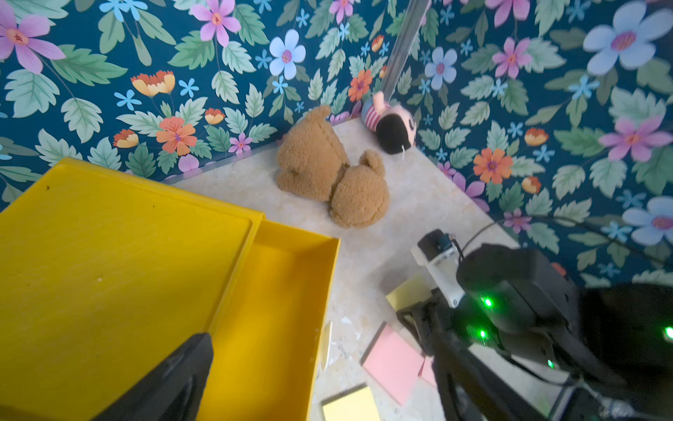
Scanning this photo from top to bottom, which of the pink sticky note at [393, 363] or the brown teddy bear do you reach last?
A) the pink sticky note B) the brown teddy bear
A)
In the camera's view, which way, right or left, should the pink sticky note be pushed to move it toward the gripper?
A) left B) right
A)
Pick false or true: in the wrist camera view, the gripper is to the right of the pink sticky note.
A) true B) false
B)
